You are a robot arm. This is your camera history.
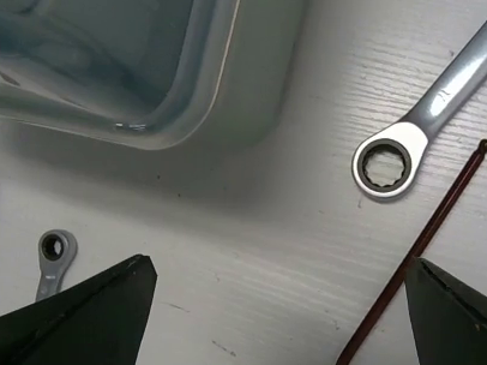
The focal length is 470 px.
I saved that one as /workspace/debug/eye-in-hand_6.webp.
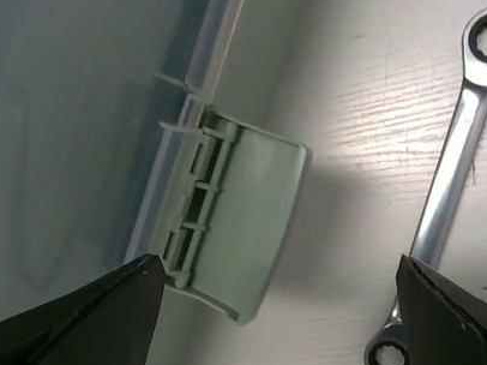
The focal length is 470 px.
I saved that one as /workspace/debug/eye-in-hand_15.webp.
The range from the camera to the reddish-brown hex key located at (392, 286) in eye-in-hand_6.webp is 226 mm.
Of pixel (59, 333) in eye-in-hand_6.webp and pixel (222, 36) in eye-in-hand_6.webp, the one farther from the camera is pixel (222, 36) in eye-in-hand_6.webp.
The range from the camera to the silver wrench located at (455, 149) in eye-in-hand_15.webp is 268 mm.
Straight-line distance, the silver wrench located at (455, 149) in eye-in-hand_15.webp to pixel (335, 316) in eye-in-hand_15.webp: 129 mm.
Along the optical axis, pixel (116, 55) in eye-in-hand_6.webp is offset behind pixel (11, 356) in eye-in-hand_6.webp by 67 mm.
